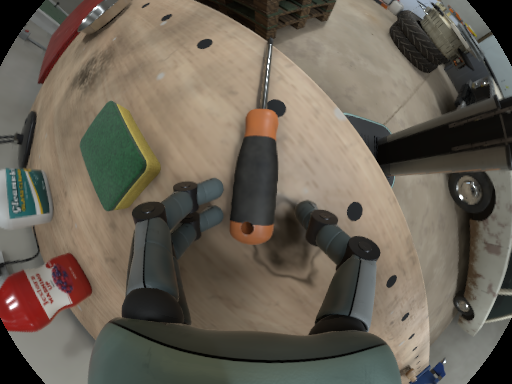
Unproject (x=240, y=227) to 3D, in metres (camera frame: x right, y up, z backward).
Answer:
(-0.010, -0.024, -0.113)

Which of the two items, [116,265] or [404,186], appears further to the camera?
[404,186]

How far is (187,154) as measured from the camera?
0.142 meters

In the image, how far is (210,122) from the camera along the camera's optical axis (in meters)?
0.141

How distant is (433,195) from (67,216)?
7.161 feet

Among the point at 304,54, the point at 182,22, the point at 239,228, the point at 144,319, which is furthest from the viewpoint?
the point at 304,54

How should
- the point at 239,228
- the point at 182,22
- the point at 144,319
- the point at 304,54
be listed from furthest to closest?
the point at 304,54, the point at 182,22, the point at 239,228, the point at 144,319

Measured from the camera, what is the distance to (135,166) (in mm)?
110

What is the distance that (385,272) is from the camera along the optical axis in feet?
0.478

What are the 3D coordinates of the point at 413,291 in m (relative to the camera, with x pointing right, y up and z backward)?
(0.235, -0.149, -0.147)

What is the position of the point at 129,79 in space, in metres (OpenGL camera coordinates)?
(-0.156, 0.139, -0.138)

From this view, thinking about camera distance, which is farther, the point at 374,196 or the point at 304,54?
the point at 304,54

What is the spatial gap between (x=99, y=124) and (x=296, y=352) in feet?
0.679

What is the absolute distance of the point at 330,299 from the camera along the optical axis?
52 millimetres

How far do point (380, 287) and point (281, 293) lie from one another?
127mm

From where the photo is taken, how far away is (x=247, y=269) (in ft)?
0.476

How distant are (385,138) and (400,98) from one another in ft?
2.994

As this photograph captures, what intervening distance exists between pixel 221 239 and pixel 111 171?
0.116m

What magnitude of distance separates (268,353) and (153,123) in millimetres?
186

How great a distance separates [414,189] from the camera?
1020 millimetres

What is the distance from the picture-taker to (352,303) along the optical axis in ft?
0.145

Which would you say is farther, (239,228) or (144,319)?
(239,228)

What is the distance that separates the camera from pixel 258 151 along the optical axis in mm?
114
